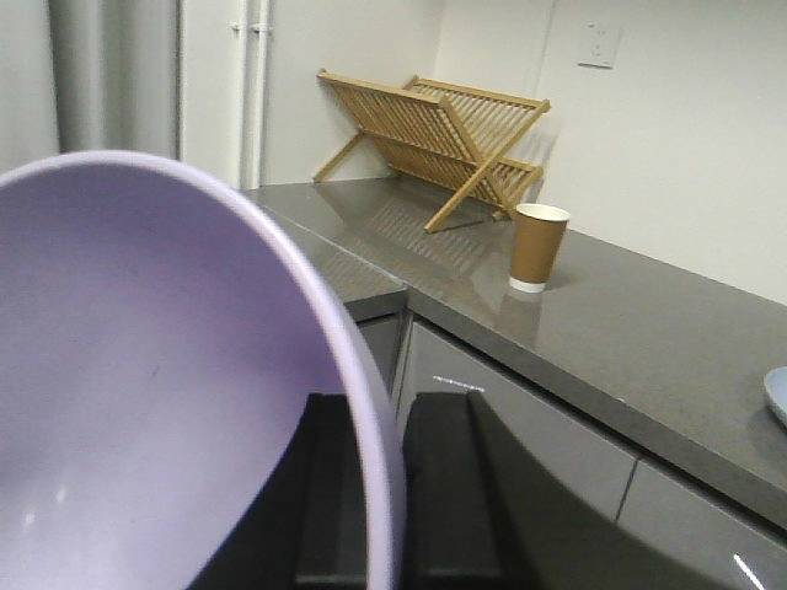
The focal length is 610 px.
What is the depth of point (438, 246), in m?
1.197
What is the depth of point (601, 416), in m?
0.757
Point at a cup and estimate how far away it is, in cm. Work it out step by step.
Location: (542, 224)
Opposite edges: (517, 287), (544, 206)
Span in the image = sqrt((544 - 517)^2 + (287 - 206)^2) = 85 px
Physical span: about 14.8 cm
Depth = focal length * physical span / span in the image = 610 * 14.8 / 85 = 106.2 cm
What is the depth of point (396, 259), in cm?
109.4
